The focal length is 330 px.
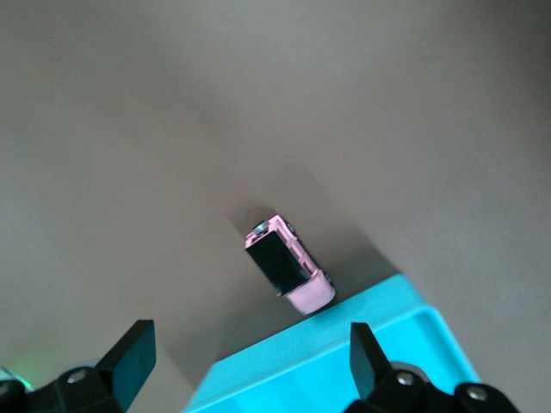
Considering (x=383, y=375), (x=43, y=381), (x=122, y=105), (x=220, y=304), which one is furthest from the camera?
(x=43, y=381)

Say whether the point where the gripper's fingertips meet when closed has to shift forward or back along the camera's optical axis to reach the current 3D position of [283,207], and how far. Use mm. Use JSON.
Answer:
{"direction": "forward", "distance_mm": 250}

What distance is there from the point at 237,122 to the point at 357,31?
0.166 meters

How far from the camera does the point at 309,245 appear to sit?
0.422m

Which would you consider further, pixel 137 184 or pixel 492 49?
pixel 137 184

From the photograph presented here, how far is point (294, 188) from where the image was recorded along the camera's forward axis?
1.332 feet

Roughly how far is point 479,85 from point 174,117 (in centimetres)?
34.6

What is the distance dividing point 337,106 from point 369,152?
0.064 meters

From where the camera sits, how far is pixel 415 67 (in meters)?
0.357

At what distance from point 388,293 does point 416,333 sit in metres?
0.110

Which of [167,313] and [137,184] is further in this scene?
[167,313]

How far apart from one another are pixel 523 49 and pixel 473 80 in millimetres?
53

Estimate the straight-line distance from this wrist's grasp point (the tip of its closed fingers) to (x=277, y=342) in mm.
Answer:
272

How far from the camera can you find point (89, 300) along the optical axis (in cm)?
48.3

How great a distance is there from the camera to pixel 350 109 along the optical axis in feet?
1.232

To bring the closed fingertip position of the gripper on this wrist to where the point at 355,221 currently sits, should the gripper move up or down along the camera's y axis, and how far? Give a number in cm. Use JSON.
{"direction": "up", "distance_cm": 4.3}

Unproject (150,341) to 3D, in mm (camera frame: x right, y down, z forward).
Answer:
(-56, 59, 147)

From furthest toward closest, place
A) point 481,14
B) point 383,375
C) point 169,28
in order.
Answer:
point 169,28 → point 481,14 → point 383,375

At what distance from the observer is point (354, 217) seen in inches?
15.95

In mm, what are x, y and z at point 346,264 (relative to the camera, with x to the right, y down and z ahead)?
(87, 72, 421)

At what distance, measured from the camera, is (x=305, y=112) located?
0.383 m

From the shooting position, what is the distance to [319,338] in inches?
13.98

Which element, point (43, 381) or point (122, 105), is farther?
point (43, 381)

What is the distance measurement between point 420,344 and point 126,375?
0.410m

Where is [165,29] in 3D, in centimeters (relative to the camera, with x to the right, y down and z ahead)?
(-12.9, -20.5, 38.0)

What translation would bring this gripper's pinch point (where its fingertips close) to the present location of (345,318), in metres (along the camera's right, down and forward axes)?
(0.085, 0.062, 0.201)

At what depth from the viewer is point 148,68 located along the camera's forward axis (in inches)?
15.47
